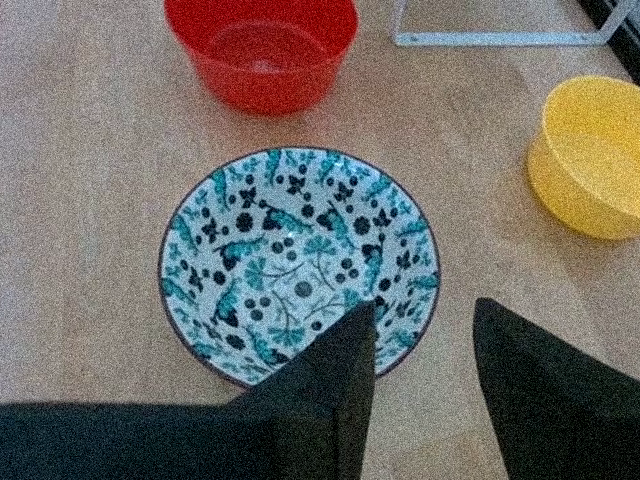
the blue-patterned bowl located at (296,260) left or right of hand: left
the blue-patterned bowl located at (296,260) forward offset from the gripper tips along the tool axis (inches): 4.7
